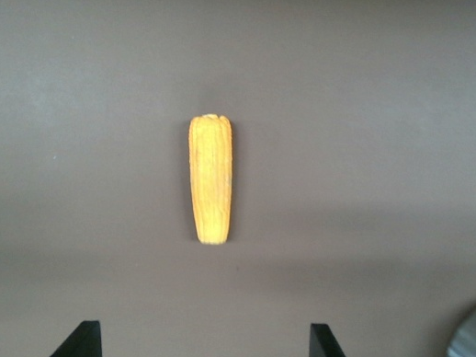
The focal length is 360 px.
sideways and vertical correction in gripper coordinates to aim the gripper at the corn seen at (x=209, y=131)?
1.2 centimeters to the left; 11.2 centimeters up

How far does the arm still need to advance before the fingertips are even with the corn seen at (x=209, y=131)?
~25.7 centimeters

